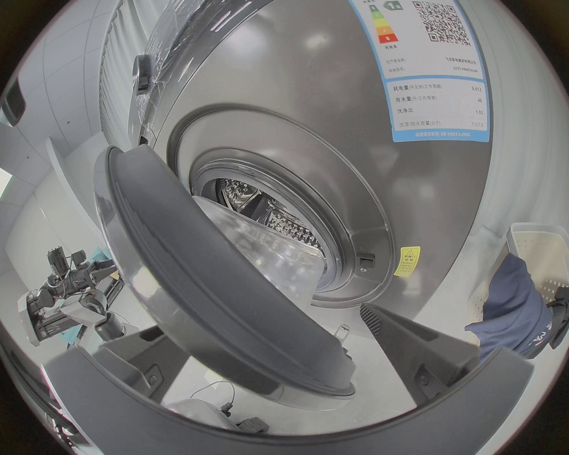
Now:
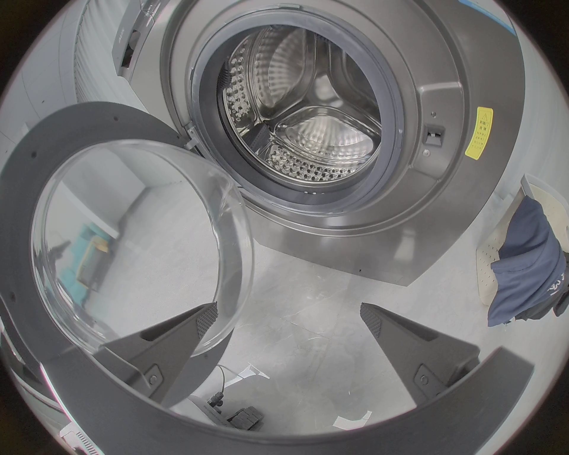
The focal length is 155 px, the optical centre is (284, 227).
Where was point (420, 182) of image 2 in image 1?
[364, 284]
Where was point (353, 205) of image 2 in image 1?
[320, 290]
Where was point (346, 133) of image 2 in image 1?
hidden
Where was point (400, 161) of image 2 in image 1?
[344, 272]
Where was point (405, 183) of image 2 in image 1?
[353, 284]
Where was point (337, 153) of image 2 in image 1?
hidden
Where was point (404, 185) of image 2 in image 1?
[353, 284]
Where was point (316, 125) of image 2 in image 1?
hidden
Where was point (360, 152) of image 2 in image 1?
hidden
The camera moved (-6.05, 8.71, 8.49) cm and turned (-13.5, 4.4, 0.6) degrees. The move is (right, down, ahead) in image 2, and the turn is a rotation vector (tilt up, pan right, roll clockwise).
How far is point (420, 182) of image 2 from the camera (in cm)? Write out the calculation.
Same point in image 1: (364, 284)
Lens distortion: too large to triangulate
Depth: about 14.4 cm
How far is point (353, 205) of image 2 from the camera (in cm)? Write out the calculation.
Same point in image 1: (320, 290)
Lens distortion: small
With the camera's turn undone = (320, 290) rotated by (13.5, -4.4, -0.6) degrees = (306, 250)
Shift in x = 306 - 353 = -47 px
Pixels from centre = 306 - 284 = 22 px
Depth = (focal length * move right - pixels from centre * move ahead) / shift = (155 * (-6.05) - 22 * 8.49) / (-47) = (-937.75 - 186.78) / (-47) = -1124.53 / (-47) = 23.9 cm
